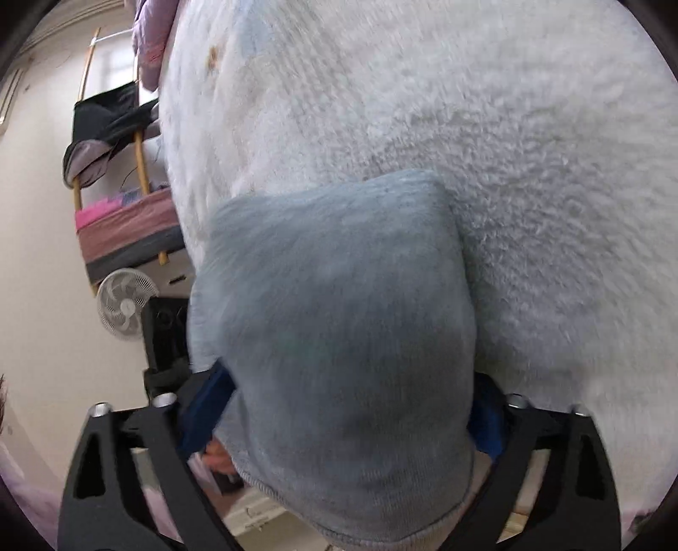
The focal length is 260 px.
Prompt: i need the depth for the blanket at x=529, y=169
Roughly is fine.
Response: Approx. 2 in.

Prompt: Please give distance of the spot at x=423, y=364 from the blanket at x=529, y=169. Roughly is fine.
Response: Approx. 3 in.

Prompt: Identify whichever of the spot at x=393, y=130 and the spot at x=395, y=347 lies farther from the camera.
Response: The spot at x=393, y=130.

